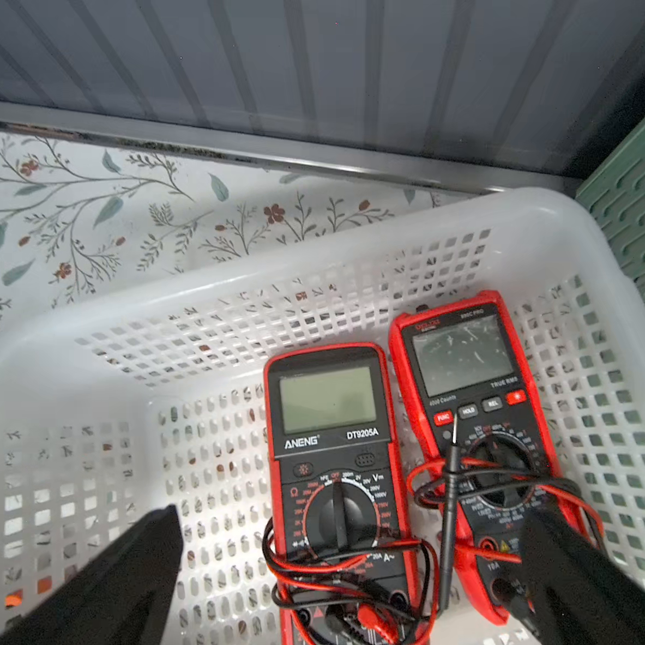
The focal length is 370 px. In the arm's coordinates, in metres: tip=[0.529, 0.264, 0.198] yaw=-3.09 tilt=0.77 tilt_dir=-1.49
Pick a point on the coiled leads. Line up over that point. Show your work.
Coiled leads: pixel (347, 576)
Going straight down, the gripper lands at: (364, 481)
Error right in the picture ≈ -0.011 m
Error up in the picture ≈ -0.049 m
Picture right, in the arm's axes = (cos(yaw), sin(yaw)) = (cos(-3.09), sin(-3.09)) = (-0.999, -0.052)
Picture up, in the arm's axes = (-sin(yaw), cos(yaw)) = (0.052, -0.999)
Move = error right × picture right + error up × picture up = -0.011 × (-0.999, -0.052) + (-0.049) × (0.052, -0.999) = (0.008, 0.050) m
Target = tip + move = (0.529, 0.264) + (0.008, 0.050) = (0.537, 0.314) m
Distance to move = √(0.008² + 0.050²) = 0.051 m
Lined up to begin with (within 0.02 m)? 0.051 ≥ 0.02, so no
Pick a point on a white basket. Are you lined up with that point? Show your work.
White basket: pixel (243, 272)
Going straight down, the gripper lands at: (364, 481)
Error right in the picture ≈ -0.066 m
Error up in the picture ≈ 0.105 m
Picture right, in the arm's axes = (cos(yaw), sin(yaw)) = (cos(-3.09), sin(-3.09)) = (-0.999, -0.052)
Picture up, in the arm's axes = (-sin(yaw), cos(yaw)) = (0.052, -0.999)
Move = error right × picture right + error up × picture up = -0.066 × (-0.999, -0.052) + 0.105 × (0.052, -0.999) = (0.071, -0.101) m
Target = tip + move = (0.529, 0.264) + (0.071, -0.101) = (0.600, 0.163) m
Distance to move = √(0.071² + (-0.101)²) = 0.123 m
Lined up (within 0.02 m)? 0.123 ≥ 0.02, so no
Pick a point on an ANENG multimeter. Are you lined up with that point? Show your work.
ANENG multimeter: pixel (333, 452)
Going straight down, the gripper lands at: (364, 481)
Error right in the picture ≈ -0.020 m
Error up in the picture ≈ 0.017 m
Picture right, in the arm's axes = (cos(yaw), sin(yaw)) = (cos(-3.09), sin(-3.09)) = (-0.999, -0.052)
Picture up, in the arm's axes = (-sin(yaw), cos(yaw)) = (0.052, -0.999)
Move = error right × picture right + error up × picture up = -0.020 × (-0.999, -0.052) + 0.017 × (0.052, -0.999) = (0.021, -0.016) m
Target = tip + move = (0.529, 0.264) + (0.021, -0.016) = (0.550, 0.248) m
Distance to move = √(0.021² + (-0.016)²) = 0.026 m
Lined up (within 0.02 m)? 0.026 ≥ 0.02, so no
